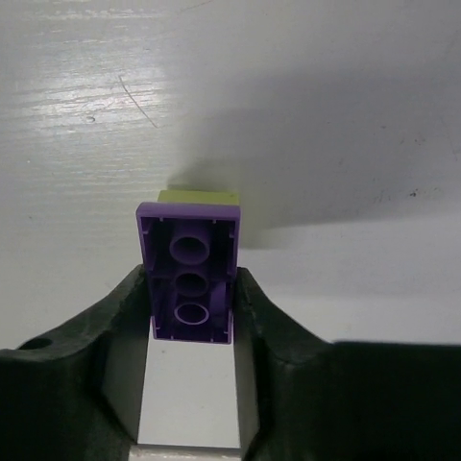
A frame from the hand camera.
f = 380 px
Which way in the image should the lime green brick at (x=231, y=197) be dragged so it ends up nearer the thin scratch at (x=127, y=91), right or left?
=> left
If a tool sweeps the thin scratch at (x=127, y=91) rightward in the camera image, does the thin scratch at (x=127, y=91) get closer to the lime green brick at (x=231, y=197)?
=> yes
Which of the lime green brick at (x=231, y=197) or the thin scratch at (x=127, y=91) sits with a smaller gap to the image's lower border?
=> the lime green brick
